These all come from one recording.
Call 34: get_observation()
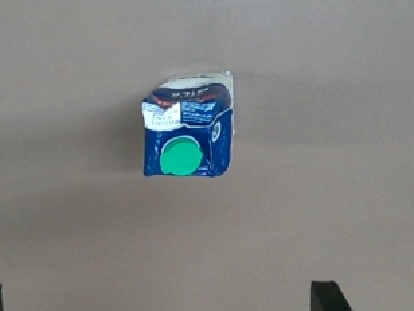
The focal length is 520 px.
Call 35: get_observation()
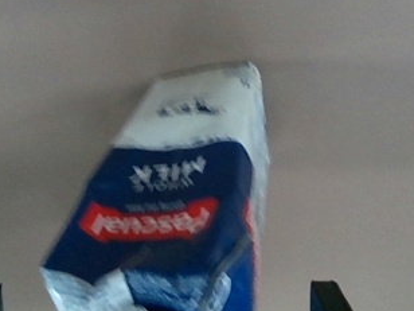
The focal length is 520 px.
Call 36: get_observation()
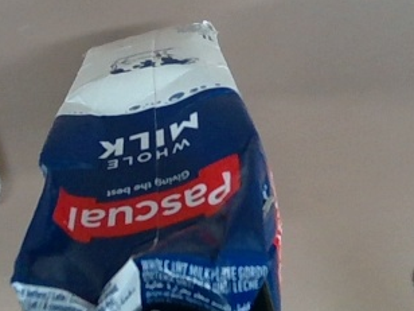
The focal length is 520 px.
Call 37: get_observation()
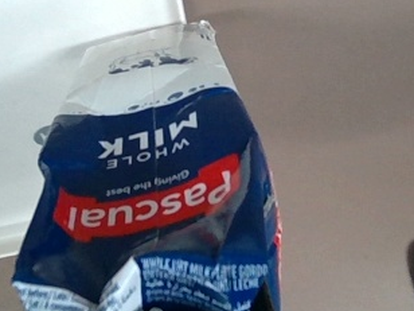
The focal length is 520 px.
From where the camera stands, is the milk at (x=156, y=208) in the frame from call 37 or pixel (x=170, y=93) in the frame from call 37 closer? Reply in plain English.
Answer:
The milk at (x=156, y=208) in the frame from call 37 is closer to the camera.
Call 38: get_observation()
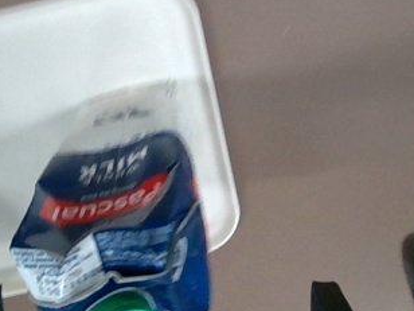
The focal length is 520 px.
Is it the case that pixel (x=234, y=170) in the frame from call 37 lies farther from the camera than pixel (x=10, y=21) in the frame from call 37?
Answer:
nope
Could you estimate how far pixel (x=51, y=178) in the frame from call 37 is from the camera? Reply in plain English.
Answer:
It's roughly 138 millimeters from the lens.
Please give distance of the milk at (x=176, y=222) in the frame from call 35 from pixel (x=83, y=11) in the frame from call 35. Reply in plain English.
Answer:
About 196 millimeters, straight-line.
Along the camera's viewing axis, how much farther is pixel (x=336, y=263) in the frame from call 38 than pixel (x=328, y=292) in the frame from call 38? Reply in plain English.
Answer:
322 millimeters farther.
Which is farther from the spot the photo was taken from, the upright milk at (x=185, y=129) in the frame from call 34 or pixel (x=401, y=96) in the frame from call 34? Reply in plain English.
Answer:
Looks like pixel (x=401, y=96) in the frame from call 34.
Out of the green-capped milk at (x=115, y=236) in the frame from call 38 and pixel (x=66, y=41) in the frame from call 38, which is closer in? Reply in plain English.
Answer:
I'd say the green-capped milk at (x=115, y=236) in the frame from call 38.
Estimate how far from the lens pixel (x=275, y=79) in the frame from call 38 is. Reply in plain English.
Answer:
Approximately 391 millimeters.
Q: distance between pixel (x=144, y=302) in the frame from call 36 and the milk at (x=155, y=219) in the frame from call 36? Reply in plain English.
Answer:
About 19 millimeters, straight-line.
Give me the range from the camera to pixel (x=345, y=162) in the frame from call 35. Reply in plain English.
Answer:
I'd estimate 390 millimeters.
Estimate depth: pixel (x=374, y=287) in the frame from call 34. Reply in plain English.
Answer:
That's 682 millimeters.
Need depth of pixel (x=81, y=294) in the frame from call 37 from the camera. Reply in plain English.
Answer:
Maybe 111 millimeters.
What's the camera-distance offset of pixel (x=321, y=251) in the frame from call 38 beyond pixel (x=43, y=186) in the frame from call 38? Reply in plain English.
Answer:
178 millimeters, approximately.
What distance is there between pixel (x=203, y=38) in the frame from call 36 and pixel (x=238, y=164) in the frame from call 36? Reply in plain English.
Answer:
About 130 millimeters, straight-line.
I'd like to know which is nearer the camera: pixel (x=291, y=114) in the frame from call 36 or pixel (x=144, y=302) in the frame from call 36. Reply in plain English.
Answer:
That's pixel (x=144, y=302) in the frame from call 36.
